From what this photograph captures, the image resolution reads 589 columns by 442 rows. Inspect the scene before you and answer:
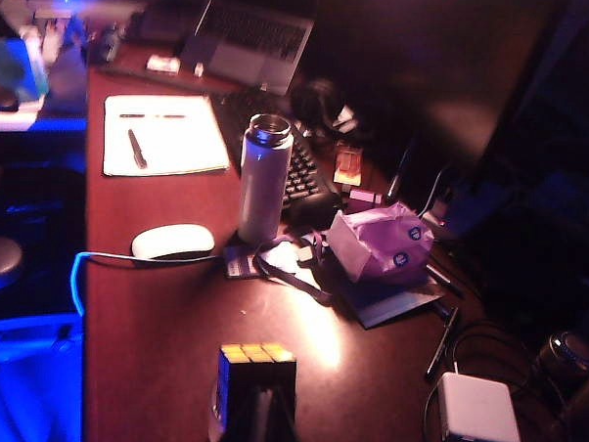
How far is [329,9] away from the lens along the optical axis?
42.07 inches

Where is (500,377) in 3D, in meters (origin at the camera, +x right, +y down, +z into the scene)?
(0.266, 0.203, 0.569)

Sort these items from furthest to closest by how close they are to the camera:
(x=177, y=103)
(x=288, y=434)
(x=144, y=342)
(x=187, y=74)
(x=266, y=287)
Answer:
(x=187, y=74)
(x=177, y=103)
(x=266, y=287)
(x=144, y=342)
(x=288, y=434)

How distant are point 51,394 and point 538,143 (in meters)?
1.34

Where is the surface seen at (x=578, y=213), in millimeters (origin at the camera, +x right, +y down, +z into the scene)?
(563, -15, 871)

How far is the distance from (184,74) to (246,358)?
959 mm

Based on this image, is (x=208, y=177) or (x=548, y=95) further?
(x=548, y=95)

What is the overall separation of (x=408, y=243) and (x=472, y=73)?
0.28 metres

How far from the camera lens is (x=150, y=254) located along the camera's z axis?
2.095ft

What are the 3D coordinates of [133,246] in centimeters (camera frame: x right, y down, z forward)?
(-23.2, 3.7, 65.1)

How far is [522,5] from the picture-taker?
1.884ft

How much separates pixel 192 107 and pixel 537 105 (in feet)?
3.10

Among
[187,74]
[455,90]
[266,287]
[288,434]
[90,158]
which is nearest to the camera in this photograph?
[288,434]

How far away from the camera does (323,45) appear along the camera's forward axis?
1.13m

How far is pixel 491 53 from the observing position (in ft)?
2.06

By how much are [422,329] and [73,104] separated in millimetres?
1099

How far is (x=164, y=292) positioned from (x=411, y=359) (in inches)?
13.22

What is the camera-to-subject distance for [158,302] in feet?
1.93

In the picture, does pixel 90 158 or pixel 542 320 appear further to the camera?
pixel 90 158

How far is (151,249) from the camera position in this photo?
644mm

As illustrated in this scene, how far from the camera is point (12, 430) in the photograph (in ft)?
3.42

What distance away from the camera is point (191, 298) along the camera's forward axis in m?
0.60

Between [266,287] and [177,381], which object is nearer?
[177,381]
